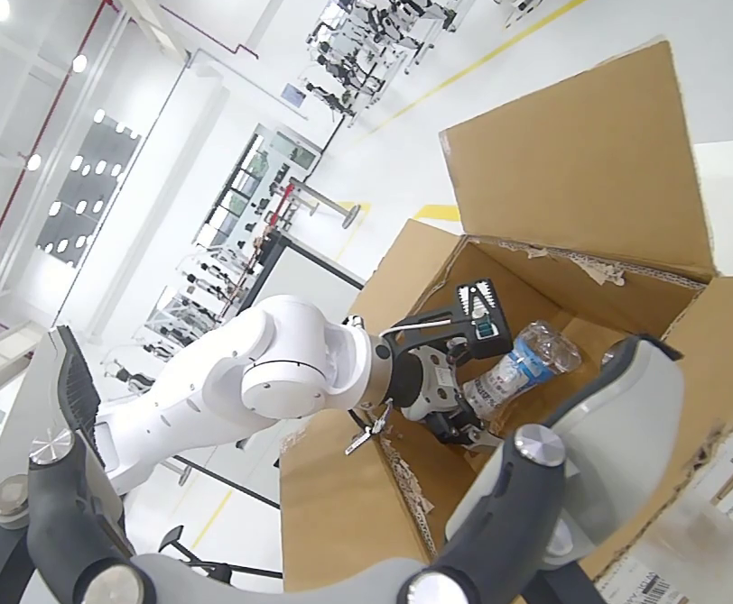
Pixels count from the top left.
Between the point at 389,530 and the point at 312,491, the more distant from the lens is the point at 312,491.
The nearer to the camera, of the point at 356,383 and the point at 134,39, is the point at 356,383.
Of the two, the point at 67,34 and the point at 290,0, the one nearest the camera is the point at 67,34.
